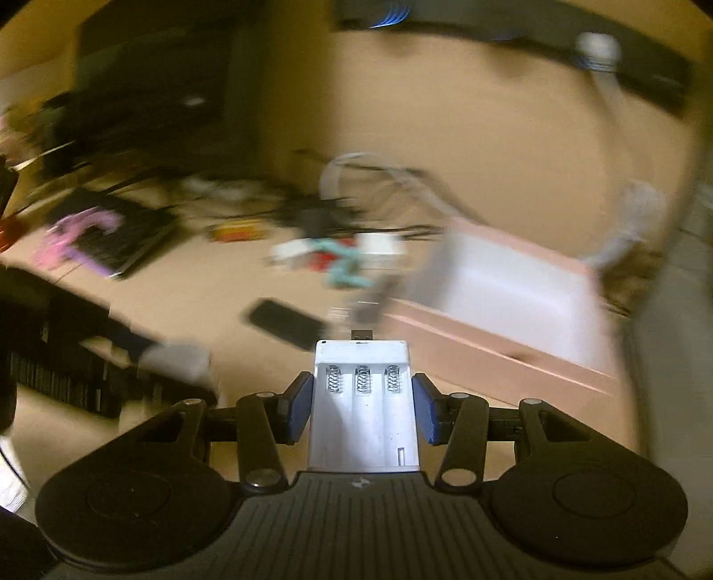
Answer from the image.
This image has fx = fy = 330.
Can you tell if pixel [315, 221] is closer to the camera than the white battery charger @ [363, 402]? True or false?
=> false
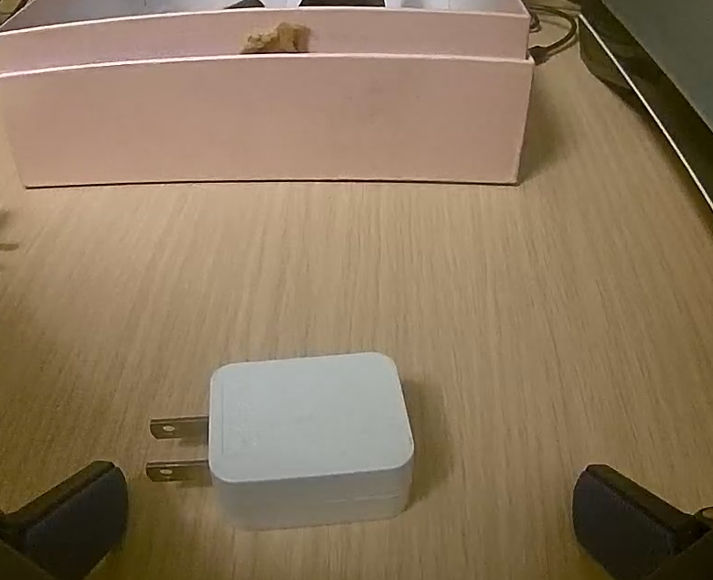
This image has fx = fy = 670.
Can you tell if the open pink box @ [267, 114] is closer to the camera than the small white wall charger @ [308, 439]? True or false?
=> false
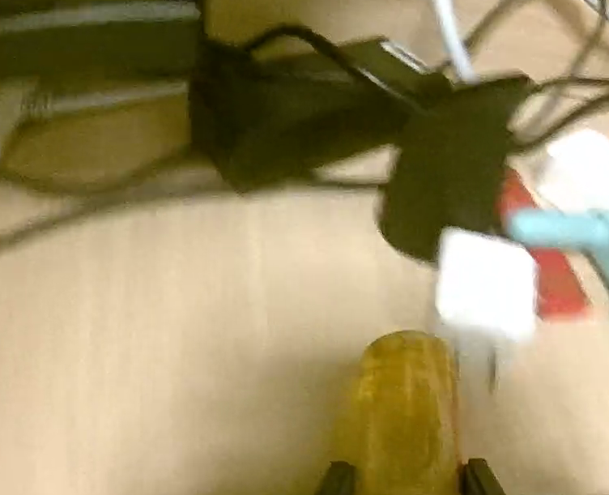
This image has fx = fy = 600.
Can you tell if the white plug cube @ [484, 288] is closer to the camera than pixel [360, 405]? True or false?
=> false
